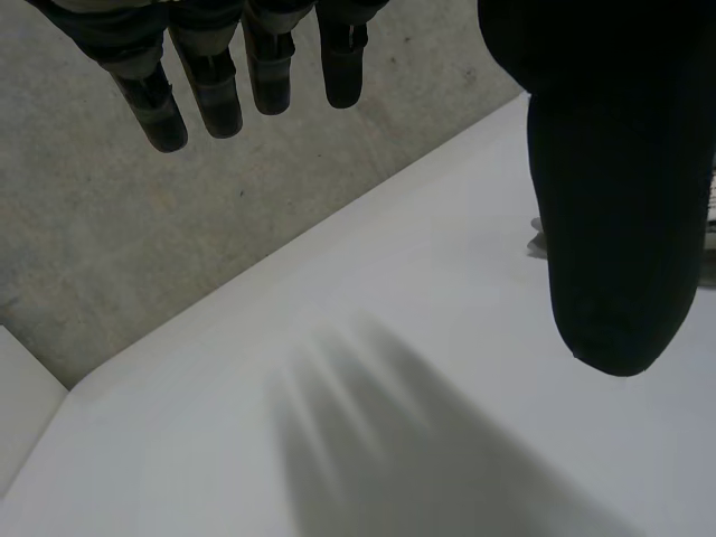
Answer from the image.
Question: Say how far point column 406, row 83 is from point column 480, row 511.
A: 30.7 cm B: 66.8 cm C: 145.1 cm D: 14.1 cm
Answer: B

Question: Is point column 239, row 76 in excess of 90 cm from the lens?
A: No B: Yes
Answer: A

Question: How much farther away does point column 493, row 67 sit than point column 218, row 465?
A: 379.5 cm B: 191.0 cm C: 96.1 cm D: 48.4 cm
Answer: D

